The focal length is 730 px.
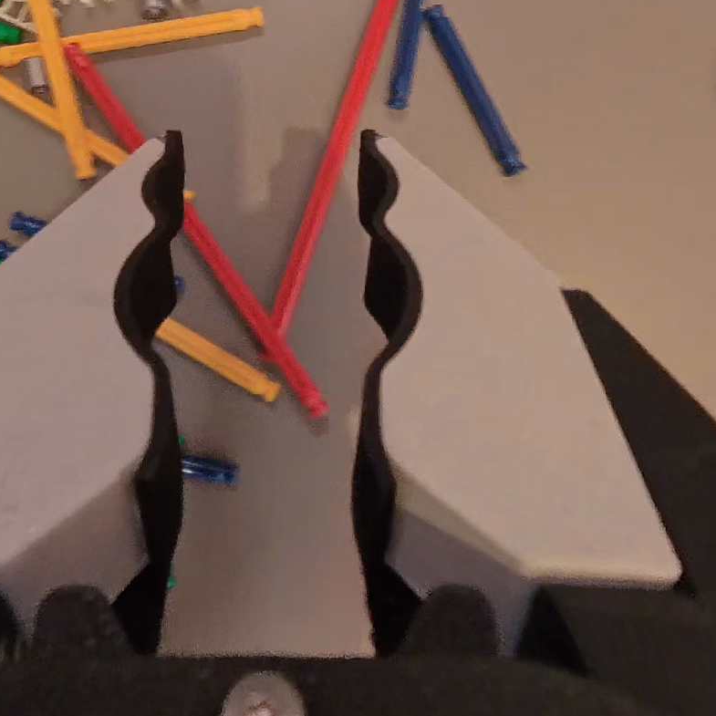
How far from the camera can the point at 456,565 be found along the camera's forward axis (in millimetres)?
75

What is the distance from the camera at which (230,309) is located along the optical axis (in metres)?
0.220

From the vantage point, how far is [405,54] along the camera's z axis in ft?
0.676

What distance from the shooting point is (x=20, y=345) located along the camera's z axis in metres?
0.082
